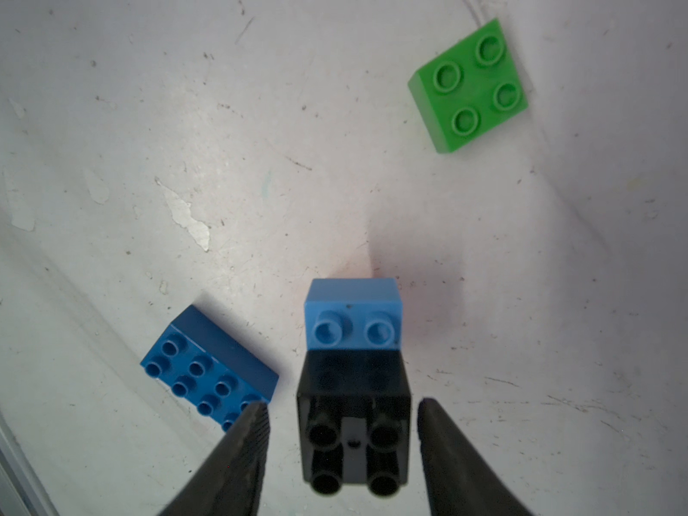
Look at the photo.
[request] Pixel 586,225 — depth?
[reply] Approx. 13.9 centimeters
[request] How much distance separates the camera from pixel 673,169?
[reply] Approx. 13.0 centimeters
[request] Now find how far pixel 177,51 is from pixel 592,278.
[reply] Approx. 21.8 centimeters
